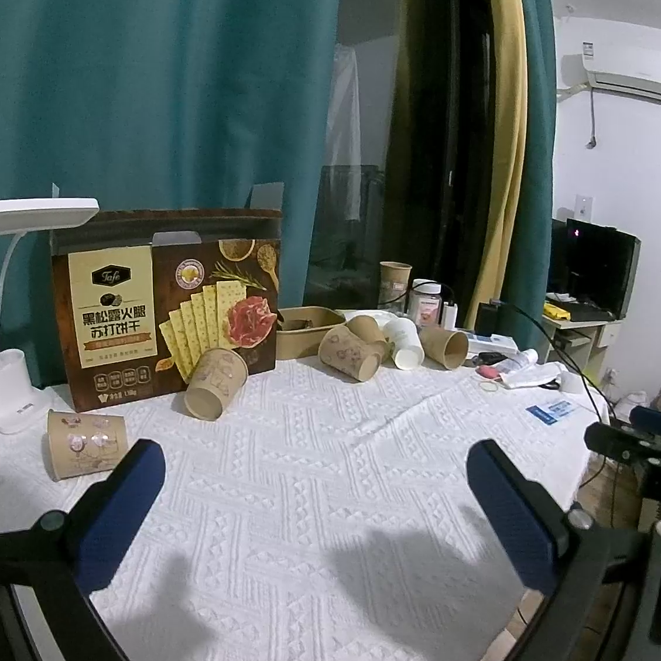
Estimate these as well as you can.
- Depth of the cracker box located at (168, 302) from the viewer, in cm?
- 45.4 cm
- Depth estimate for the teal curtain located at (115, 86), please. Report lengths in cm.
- 37.5 cm
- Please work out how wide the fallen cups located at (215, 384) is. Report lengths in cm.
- 6.4 cm
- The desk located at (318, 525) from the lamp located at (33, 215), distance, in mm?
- 402 mm
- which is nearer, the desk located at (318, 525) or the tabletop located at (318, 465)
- the desk
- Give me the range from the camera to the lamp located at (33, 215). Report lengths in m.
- 0.248 m
